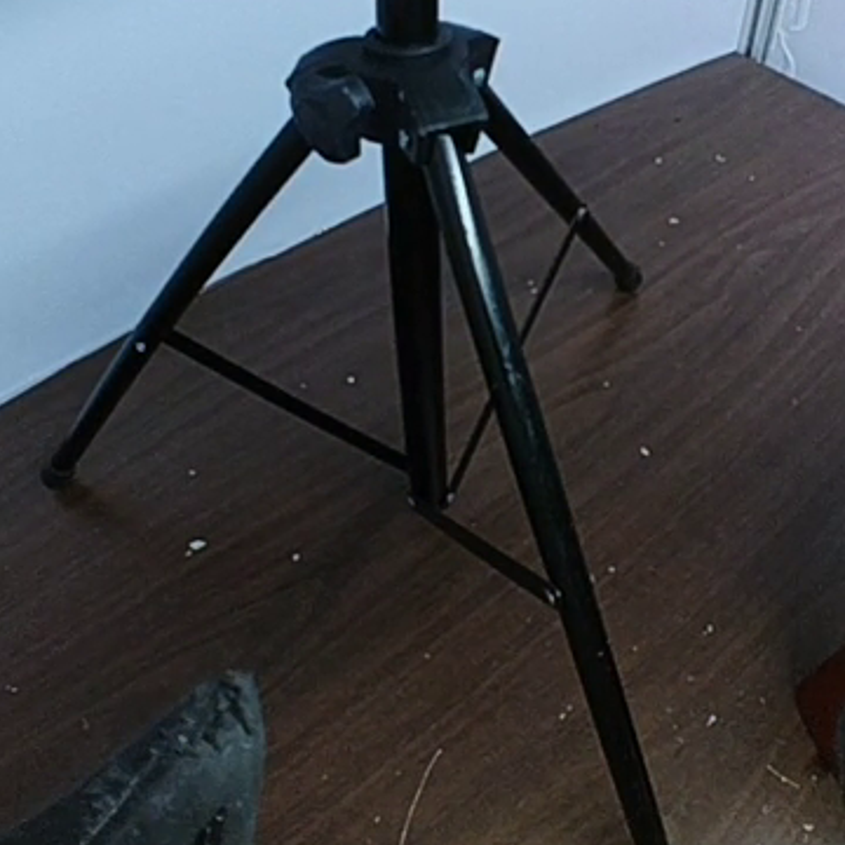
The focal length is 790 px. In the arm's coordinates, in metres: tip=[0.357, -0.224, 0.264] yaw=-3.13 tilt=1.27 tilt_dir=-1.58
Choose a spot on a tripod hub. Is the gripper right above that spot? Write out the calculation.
Tripod hub: at (407, 92)
Spot straight below the gripper: below the picture
Gap right in the picture ≈ -0.039 m
Gap up in the picture ≈ 0.162 m
Picture right, in the arm's axes = (cos(yaw), sin(yaw)) = (cos(-3.13), sin(-3.13)) = (-1.000, -0.012)
Picture up, in the arm's axes = (-sin(yaw), cos(yaw)) = (0.012, -1.000)
Move = gap right × picture right + gap up × picture up = -0.039 × (-1.000, -0.012) + 0.162 × (0.012, -1.000) = (0.041, -0.162) m
Target = tip + move = (0.357, -0.224) + (0.041, -0.162) = (0.398, -0.386) m
Distance to move = √(0.041² + (-0.162)²) = 0.167 m
Lined up (within 0.02 m)? 0.167 ≥ 0.02, so no
